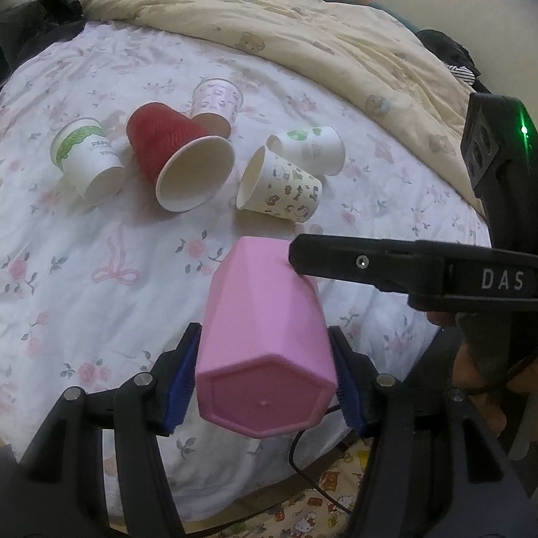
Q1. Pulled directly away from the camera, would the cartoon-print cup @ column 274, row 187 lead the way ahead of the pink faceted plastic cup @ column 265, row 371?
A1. yes

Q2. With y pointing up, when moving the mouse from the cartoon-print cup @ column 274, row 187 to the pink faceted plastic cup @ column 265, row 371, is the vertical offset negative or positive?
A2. negative

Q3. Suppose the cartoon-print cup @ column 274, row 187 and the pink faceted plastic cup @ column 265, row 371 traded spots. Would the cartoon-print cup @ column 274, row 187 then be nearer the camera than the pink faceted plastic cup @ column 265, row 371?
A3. yes

